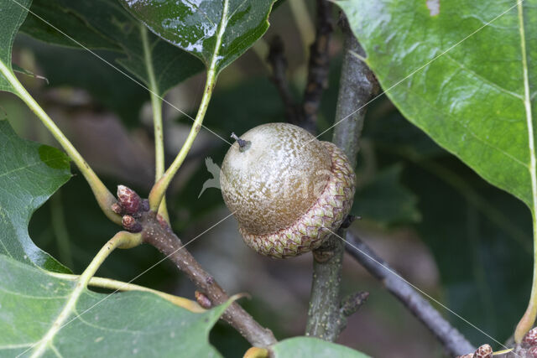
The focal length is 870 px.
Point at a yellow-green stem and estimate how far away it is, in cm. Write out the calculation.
Location: (155, 118)
Edges: (142, 24), (169, 222)
Span in pixels = √((169 − 142)² + (222 − 24)²) = 200 px
Physical span ≈ 3.3 cm
Distance from the camera = focal length × physical span ÷ span in pixels = 870 × 3.3 ÷ 200 = 14.4 cm
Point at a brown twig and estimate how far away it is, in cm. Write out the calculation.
Location: (349, 144)
Edges: (321, 335), (349, 28)
Span in pixels = √((349 − 321)² + (335 − 28)²) = 308 px
Physical span ≈ 5.0 cm
Distance from the camera = focal length × physical span ÷ span in pixels = 870 × 5.0 ÷ 308 = 14.1 cm
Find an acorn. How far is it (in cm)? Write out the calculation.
Location: (285, 189)
Edges: (237, 138), (329, 234)
Span in pixels = √((329 − 237)² + (234 − 138)²) = 133 px
Physical span ≈ 2.0 cm
Distance from the camera = focal length × physical span ÷ span in pixels = 870 × 2.0 ÷ 133 = 13.1 cm
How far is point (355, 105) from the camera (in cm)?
13.8
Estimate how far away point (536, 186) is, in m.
0.130
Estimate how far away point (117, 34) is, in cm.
16.5
